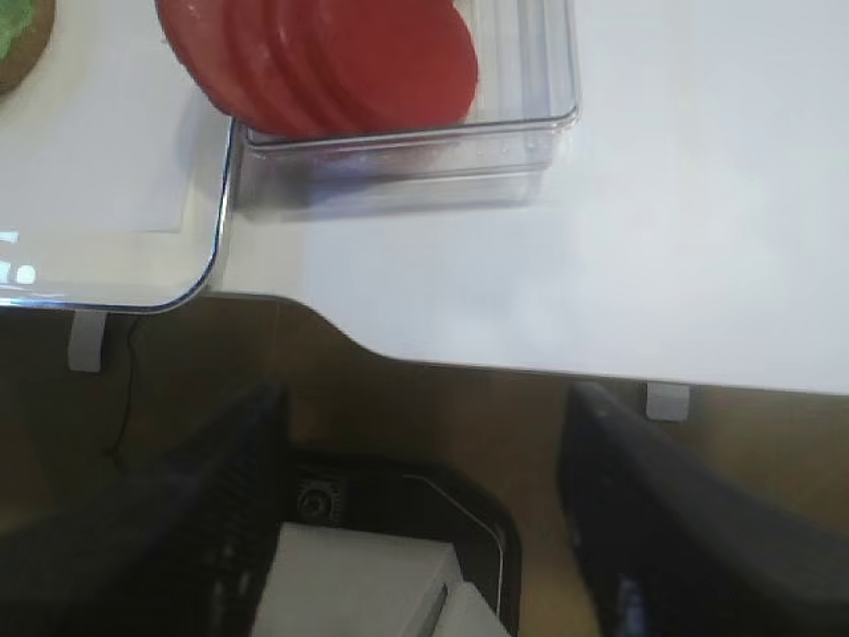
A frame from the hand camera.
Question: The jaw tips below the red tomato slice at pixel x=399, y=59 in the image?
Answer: Yes

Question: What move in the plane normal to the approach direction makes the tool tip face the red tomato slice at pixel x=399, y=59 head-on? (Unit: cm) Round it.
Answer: 1 centimetre to the left / 6 centimetres up

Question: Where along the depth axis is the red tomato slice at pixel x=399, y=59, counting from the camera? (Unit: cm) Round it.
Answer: Around 27 centimetres

